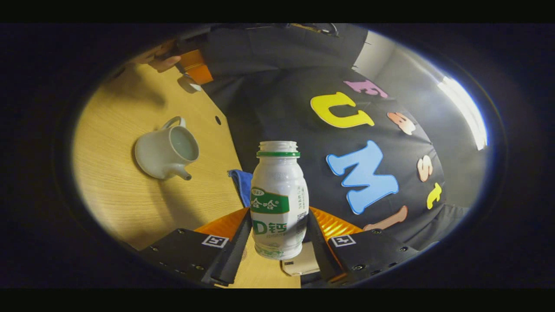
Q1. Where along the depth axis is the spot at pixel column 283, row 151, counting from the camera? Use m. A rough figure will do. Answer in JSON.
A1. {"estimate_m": 0.12}

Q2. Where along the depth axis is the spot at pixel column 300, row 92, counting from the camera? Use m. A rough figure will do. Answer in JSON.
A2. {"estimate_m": 0.66}

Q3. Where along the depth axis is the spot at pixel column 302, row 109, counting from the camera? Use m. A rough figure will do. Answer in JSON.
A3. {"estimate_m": 0.65}

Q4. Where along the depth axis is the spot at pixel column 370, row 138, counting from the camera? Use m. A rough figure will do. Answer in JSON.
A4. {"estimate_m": 0.54}

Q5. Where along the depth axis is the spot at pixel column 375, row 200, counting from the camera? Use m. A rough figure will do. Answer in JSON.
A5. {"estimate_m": 0.47}

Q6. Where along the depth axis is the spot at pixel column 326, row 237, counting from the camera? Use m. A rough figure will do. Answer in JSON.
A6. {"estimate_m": 0.09}

